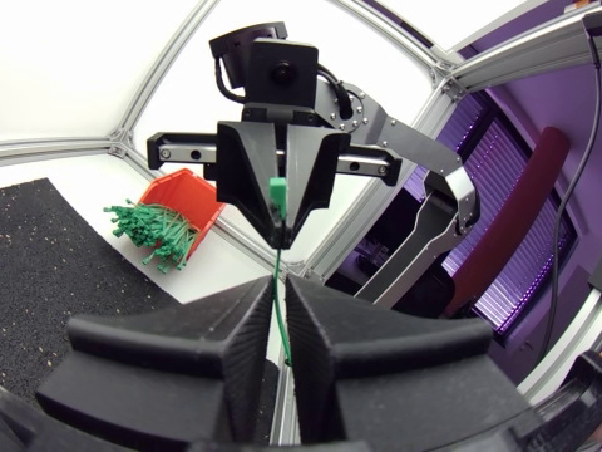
- How far does the camera sit from the point at [329, 13]? A rough figure will do.
- Approx. 637 mm
- Is the distance from the camera to the point at [55, 93] greater than the distance to the point at [181, 94]?
- No
- Estimate the true distance between the point at [297, 440] and the point at [181, 94]. A rough figure will do.
- Approx. 865 mm
- What's the camera's distance to the point at [62, 352]? A rough figure will do.
- Approx. 215 mm
